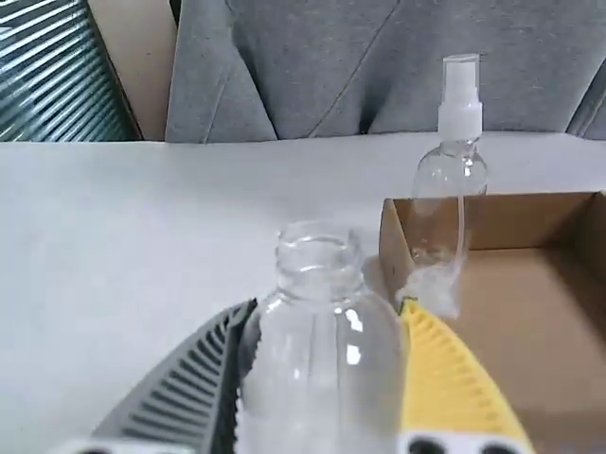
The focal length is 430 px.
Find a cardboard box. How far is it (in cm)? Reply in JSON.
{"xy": [531, 322], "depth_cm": 27.0}
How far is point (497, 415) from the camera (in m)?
0.080
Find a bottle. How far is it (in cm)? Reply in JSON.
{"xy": [451, 179], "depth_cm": 24.7}
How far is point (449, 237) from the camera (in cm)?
27.2
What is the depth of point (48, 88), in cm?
77.2
